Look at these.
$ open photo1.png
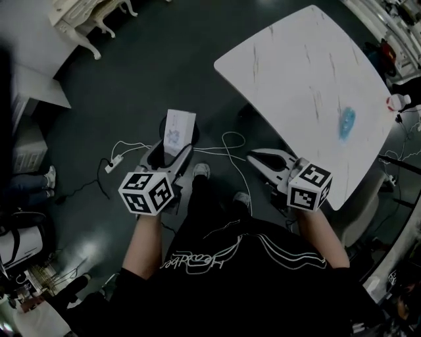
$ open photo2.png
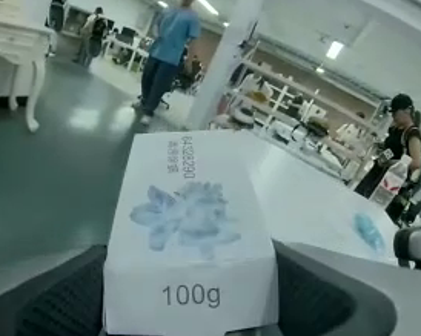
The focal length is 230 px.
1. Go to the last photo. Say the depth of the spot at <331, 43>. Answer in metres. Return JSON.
{"estimate_m": 3.58}
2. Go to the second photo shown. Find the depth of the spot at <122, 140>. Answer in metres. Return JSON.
{"estimate_m": 1.99}
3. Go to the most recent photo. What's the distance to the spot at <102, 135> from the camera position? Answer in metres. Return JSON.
{"estimate_m": 1.90}
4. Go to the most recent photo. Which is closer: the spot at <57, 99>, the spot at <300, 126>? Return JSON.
{"estimate": "spot at <57, 99>"}
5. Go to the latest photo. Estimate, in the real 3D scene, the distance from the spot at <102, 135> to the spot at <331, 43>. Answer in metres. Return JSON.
{"estimate_m": 4.04}
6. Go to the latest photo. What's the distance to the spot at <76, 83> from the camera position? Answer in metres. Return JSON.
{"estimate_m": 2.74}
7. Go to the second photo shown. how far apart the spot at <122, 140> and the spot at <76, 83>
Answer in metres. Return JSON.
{"estimate_m": 1.58}
